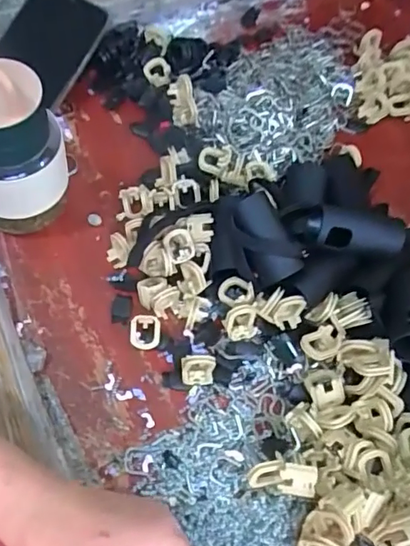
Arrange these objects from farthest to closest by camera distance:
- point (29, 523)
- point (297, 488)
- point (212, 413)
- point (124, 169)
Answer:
point (124, 169) → point (212, 413) → point (297, 488) → point (29, 523)

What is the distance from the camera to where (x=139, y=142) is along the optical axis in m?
0.46

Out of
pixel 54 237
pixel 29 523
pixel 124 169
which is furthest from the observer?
pixel 124 169

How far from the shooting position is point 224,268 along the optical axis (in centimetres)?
36.6

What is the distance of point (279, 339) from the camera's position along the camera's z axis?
1.221 feet

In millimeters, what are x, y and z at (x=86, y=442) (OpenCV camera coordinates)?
(-80, 115, 319)

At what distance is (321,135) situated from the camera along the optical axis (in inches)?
18.56

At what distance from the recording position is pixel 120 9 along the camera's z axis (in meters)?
0.50

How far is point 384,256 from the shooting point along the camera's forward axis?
0.38 meters

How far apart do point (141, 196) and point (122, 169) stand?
5.4 cm

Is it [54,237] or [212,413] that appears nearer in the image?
[212,413]

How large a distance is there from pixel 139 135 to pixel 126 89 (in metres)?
0.05

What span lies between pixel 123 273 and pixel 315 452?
0.615 ft

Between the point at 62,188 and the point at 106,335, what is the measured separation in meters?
0.12

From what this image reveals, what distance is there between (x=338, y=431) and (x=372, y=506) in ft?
0.16

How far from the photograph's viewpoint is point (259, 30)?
1.777 ft

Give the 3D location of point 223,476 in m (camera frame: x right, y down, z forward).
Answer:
(0.012, 0.131, 0.310)

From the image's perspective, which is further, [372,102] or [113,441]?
[372,102]

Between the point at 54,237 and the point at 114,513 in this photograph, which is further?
the point at 54,237

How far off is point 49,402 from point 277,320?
174mm

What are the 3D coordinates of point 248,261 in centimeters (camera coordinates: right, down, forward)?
(2.8, -0.6, 35.5)

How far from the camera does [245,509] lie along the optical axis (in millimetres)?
299

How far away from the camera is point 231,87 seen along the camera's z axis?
18.57 inches
